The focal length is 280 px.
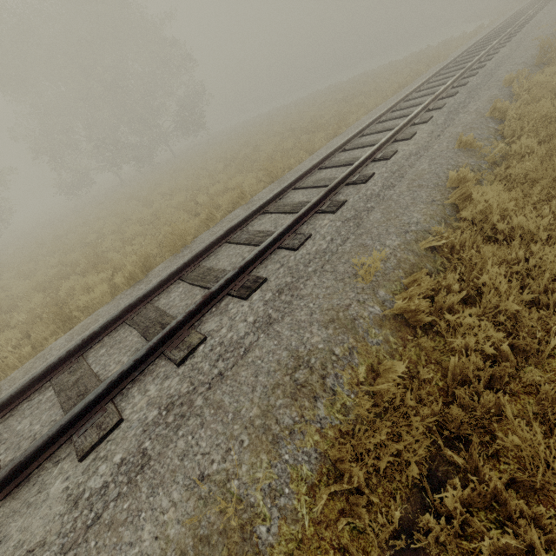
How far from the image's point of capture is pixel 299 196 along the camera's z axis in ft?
21.7

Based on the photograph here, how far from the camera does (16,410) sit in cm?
388

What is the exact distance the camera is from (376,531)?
2020 mm

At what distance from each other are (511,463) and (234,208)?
326 inches

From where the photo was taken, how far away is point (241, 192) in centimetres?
827

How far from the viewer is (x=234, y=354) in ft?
11.0

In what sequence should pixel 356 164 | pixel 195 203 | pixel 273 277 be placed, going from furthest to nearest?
pixel 195 203
pixel 356 164
pixel 273 277

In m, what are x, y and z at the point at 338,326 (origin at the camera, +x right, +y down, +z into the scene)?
(0.70, 0.56, 3.21)

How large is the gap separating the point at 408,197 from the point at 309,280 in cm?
255

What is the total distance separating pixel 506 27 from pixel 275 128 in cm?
1558

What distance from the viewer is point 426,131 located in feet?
23.2

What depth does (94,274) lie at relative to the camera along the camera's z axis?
26.9 ft

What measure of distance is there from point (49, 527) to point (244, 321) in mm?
2543

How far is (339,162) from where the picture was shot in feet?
24.3

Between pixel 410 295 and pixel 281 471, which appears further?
pixel 410 295

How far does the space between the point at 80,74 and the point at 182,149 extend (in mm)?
16418

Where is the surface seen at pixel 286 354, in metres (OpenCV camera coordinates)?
(0.09, 0.86, 3.13)

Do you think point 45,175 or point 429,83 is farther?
point 45,175

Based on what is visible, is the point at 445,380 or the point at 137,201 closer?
the point at 445,380

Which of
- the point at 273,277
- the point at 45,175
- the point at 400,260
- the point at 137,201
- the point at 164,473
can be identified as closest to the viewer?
the point at 164,473

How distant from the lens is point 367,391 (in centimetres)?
280
